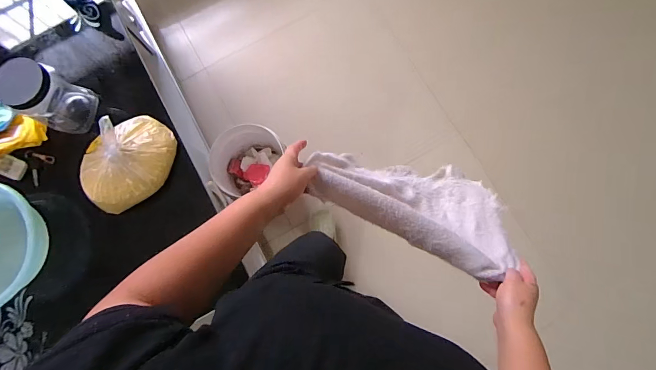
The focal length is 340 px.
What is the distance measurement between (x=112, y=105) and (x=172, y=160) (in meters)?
0.30

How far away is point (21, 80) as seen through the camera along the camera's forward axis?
2.673 ft

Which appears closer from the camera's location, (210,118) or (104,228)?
(104,228)

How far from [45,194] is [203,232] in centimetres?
80.1

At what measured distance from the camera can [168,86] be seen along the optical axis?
1345 mm

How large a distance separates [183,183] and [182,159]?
70 mm

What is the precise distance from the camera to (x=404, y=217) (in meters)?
0.56

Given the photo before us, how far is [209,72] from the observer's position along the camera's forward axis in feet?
5.04

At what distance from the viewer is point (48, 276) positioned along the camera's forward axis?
0.92m

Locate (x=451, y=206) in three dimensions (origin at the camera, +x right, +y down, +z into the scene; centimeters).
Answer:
(25.4, 4.4, 70.2)

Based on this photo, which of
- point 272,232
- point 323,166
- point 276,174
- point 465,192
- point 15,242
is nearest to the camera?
point 276,174

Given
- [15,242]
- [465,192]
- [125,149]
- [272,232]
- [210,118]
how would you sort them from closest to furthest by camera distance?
[465,192] < [125,149] < [15,242] < [272,232] < [210,118]

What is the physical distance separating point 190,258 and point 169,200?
0.66m

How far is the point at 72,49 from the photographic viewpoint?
1039mm

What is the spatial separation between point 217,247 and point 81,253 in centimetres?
76.4

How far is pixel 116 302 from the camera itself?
34.5 centimetres

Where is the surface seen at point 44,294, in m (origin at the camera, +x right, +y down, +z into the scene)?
(-0.769, 0.296, 0.922)

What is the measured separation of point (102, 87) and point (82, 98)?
0.07 meters

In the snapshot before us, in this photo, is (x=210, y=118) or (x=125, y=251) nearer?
(x=125, y=251)

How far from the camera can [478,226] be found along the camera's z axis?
0.67 m

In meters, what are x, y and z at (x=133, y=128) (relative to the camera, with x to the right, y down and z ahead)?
(-0.536, -0.154, 0.937)

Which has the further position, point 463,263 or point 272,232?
point 272,232

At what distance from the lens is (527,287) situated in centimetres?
51.5
